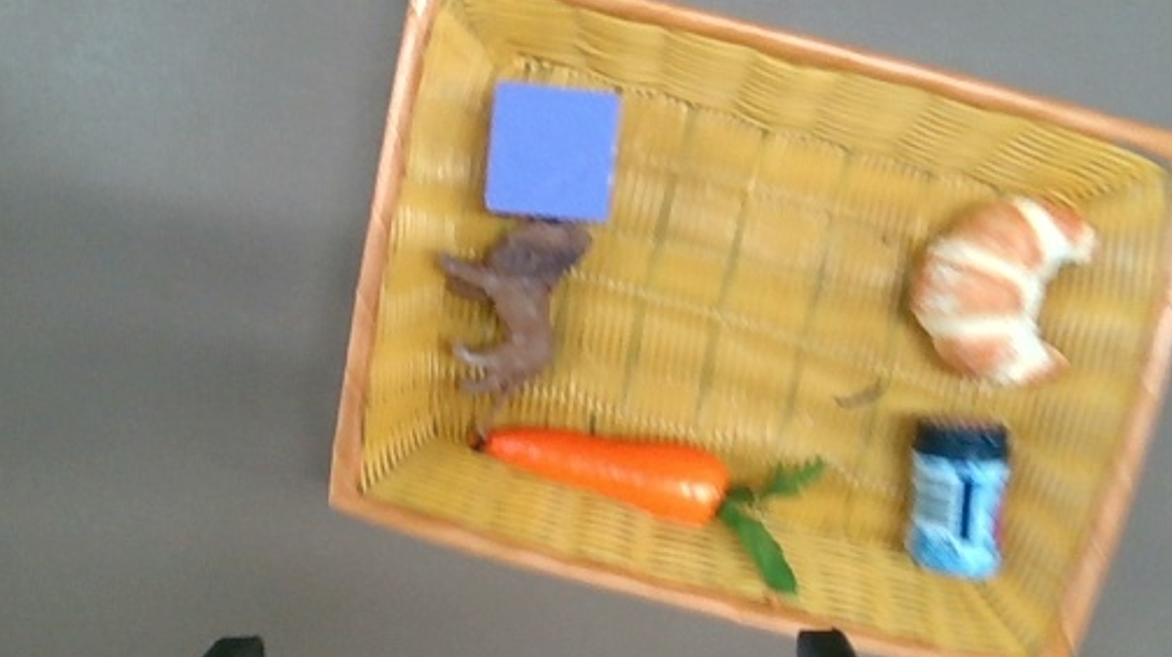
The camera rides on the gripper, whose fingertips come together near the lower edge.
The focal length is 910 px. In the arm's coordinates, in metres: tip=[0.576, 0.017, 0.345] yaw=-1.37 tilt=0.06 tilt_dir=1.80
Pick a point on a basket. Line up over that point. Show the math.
Basket: pixel (732, 320)
Where the gripper would land: (606, 352)
Offset right in the picture ≈ 0.070 m
Offset up in the picture ≈ 0.017 m
Picture right, in the arm's axes = (cos(yaw), sin(yaw)) = (cos(-1.37), sin(-1.37)) = (0.199, -0.980)
Picture up, in the arm's axes = (-sin(yaw), cos(yaw)) = (0.980, 0.199)
Move = offset right × picture right + offset up × picture up = 0.070 × (0.199, -0.980) + 0.017 × (0.980, 0.199) = (0.031, -0.065) m
Goal = tip + move = (0.576, 0.017) + (0.031, -0.065) = (0.607, -0.048) m
Distance to move = √(0.031² + (-0.065)²) = 0.072 m
Lined up already (within 0.02 m)? 0.072 ≥ 0.02, so no
